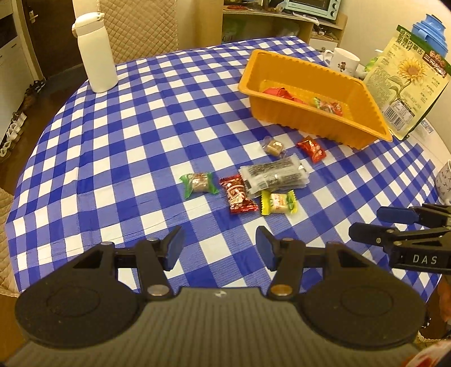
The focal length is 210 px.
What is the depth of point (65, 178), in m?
0.26
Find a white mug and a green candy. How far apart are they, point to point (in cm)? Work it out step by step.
White mug: at (342, 61), depth ≈ 44.0 cm
Green candy: at (199, 183), depth ≈ 25.6 cm
Gap in the image plane ≈ 49.1 cm
Depth gap = 44.0 − 25.6 = 18.4 cm
Total distance = √(gap in the image plane² + depth gap²) = √(49.1² + 18.4²) = 52.4 cm
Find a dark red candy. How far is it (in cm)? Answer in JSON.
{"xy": [238, 195], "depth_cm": 24.5}
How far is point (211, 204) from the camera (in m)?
0.25
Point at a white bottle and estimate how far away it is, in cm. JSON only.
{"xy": [96, 54], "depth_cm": 32.2}
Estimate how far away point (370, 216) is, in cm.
25.1
